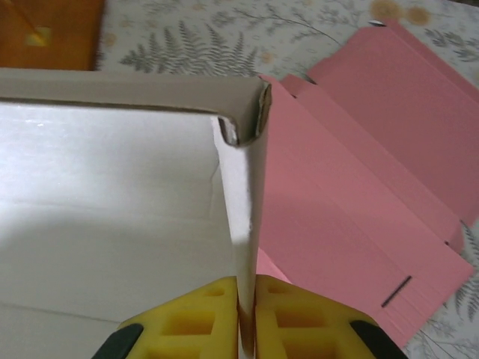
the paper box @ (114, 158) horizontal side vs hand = left
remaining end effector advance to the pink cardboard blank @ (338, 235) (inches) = 6.1
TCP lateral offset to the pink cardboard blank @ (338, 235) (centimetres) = 9.1 to the right
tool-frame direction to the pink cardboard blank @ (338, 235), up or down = down
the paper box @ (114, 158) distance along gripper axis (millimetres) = 61
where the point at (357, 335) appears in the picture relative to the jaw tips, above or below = below
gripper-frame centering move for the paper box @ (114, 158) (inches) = 2.4 to the left, 0.9 up
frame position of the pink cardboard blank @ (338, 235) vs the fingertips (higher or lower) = higher
